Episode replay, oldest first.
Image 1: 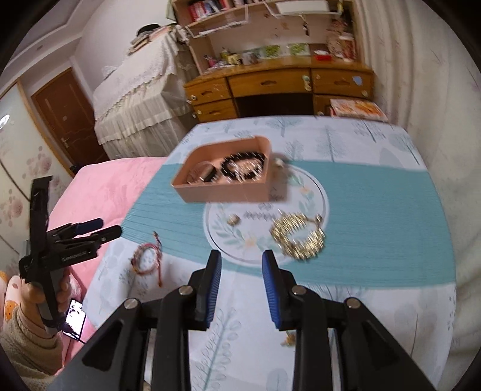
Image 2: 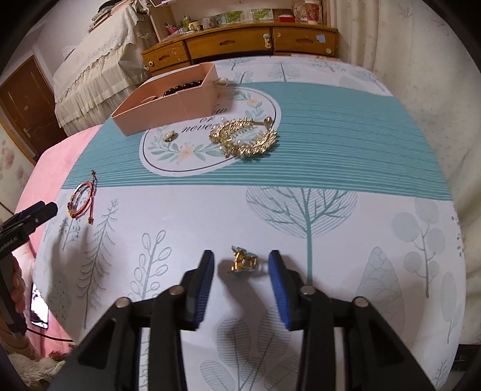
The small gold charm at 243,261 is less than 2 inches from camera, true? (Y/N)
N
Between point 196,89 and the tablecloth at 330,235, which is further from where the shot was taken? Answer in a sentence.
In this photo, of the tablecloth at 330,235 and point 196,89, the more distant one is point 196,89.
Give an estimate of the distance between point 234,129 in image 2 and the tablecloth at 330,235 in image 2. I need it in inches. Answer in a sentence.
The estimated distance from the tablecloth at 330,235 in image 2 to point 234,129 in image 2 is 6.1 inches.
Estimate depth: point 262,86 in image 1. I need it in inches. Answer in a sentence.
Relative to the camera, point 262,86 in image 1 sits at a depth of 35.2 inches.
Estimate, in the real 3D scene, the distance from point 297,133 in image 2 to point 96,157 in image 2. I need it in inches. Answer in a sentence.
Point 297,133 in image 2 and point 96,157 in image 2 are 13.3 inches apart.
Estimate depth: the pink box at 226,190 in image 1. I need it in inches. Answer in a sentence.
Looking through the camera, the pink box at 226,190 in image 1 is about 11.5 inches away.
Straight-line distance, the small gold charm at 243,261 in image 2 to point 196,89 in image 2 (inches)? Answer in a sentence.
As the crow flies, the small gold charm at 243,261 in image 2 to point 196,89 in image 2 is 8.2 inches.
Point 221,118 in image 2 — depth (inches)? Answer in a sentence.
The camera sees point 221,118 in image 2 at a depth of 8.6 inches.
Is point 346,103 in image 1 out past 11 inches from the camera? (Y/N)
Y
